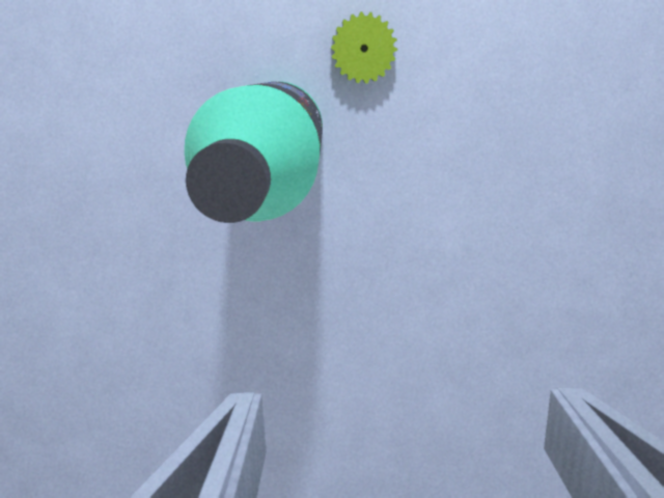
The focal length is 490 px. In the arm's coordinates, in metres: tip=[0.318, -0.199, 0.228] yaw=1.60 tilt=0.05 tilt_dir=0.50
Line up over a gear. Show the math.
Gear: at (368, 37)
Spot straight below the gripper: (347, 153)
Gap right in the picture: about 0.015 m
Gap up in the picture: about 0.081 m
Picture right, in the arm's axes = (cos(yaw), sin(yaw)) = (cos(1.60), sin(1.60)) = (-0.029, 1.000)
Picture up, in the arm's axes = (-sin(yaw), cos(yaw)) = (-1.000, -0.029)
Move = gap right * picture right + gap up * picture up = 0.015 * (-0.029, 1.000) + 0.081 * (-1.000, -0.029) = (-0.081, 0.013) m
New position = tip + move = (0.318, -0.199) + (-0.081, 0.013) = (0.237, -0.186) m
Length of the move = sqrt((-0.081)^2 + 0.013^2) = 0.082 m
Lined up to begin with (within 0.02 m)? 0.082 >= 0.02, so no
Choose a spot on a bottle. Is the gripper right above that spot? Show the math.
Bottle: at (239, 166)
Spot straight below the gripper: (347, 153)
Gap right in the picture: about -0.045 m
Gap up in the picture: about 0.027 m (measured parallel to the ground, though from here the point appears below the landing spot)
Picture right, in the arm's axes = (cos(yaw), sin(yaw)) = (cos(1.60), sin(1.60)) = (-0.029, 1.000)
Picture up, in the arm's axes = (-sin(yaw), cos(yaw)) = (-1.000, -0.029)
Move = gap right * picture right + gap up * picture up = -0.045 * (-0.029, 1.000) + 0.027 * (-1.000, -0.029) = (-0.026, -0.046) m
New position = tip + move = (0.318, -0.199) + (-0.026, -0.046) = (0.292, -0.245) m
Length of the move = sqrt((-0.026)^2 + (-0.046)^2) = 0.053 m
Lined up (within 0.02 m)? 0.053 >= 0.02, so no
